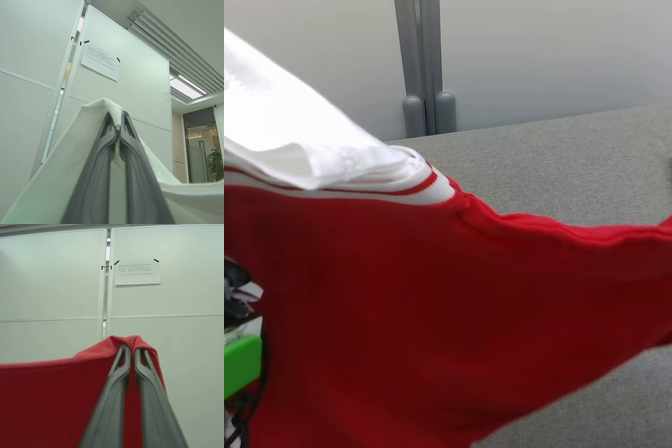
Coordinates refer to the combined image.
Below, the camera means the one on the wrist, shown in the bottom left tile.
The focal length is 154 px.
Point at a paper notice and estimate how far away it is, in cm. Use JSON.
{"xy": [137, 273], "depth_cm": 106.6}
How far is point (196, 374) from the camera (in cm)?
80.5
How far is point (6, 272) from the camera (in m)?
1.122
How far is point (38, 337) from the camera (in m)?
0.925
